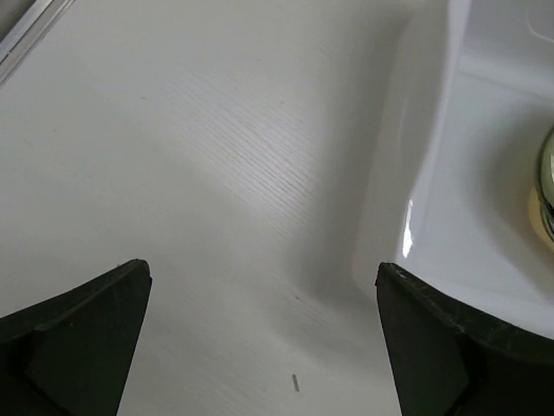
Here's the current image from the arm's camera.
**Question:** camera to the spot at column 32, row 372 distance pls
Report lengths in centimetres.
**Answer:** 8.0 cm

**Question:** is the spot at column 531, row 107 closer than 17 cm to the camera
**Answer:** no

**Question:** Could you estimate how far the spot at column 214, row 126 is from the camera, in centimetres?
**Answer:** 36.6 cm

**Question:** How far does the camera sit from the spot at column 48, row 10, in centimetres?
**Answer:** 35.3 cm

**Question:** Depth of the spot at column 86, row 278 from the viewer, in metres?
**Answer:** 0.342 m

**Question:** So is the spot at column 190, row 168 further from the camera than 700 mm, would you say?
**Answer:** no

